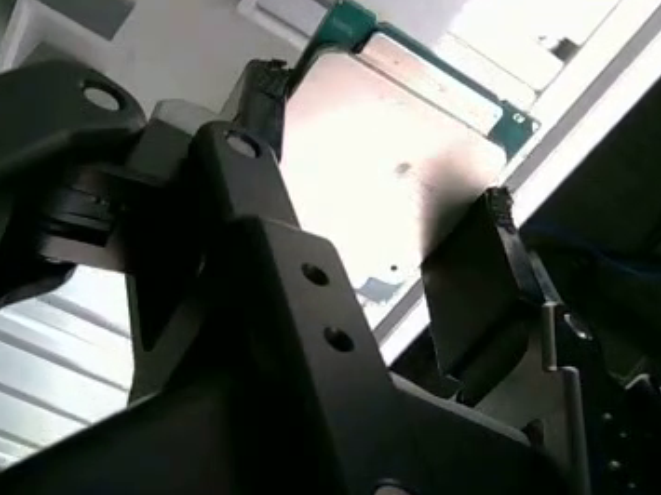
From the viewpoint of this photo, point (606, 315) is 139.9 centimeters away.
The estimated depth of point (570, 419) from the camera is 9.9 centimeters.
Point (620, 218) appears at a camera distance of 129.2 centimeters.
In terms of distance to the camera, between point (23, 490) and point (21, 159) the larger belongs to point (21, 159).
